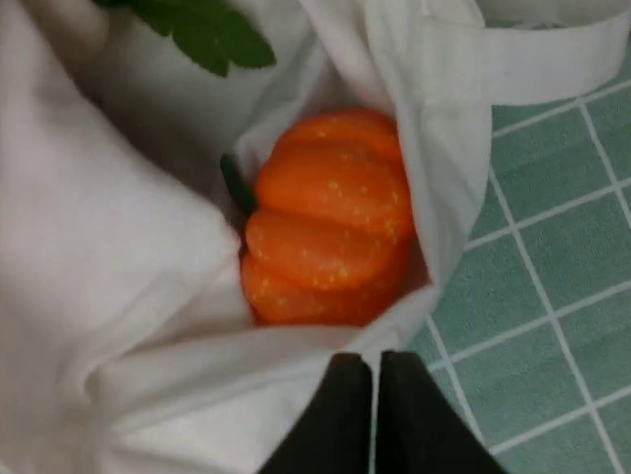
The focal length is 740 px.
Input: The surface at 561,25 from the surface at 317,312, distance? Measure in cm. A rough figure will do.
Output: about 15 centimetres
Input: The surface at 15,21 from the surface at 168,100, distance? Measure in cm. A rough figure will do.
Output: about 8 centimetres
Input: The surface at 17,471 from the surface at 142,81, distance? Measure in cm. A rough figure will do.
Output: about 16 centimetres
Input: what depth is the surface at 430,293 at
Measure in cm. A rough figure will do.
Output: about 22 centimetres
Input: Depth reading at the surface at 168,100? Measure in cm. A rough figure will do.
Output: about 30 centimetres
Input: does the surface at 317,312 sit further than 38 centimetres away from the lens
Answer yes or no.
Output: no
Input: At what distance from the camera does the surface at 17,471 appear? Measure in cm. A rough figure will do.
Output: about 19 centimetres
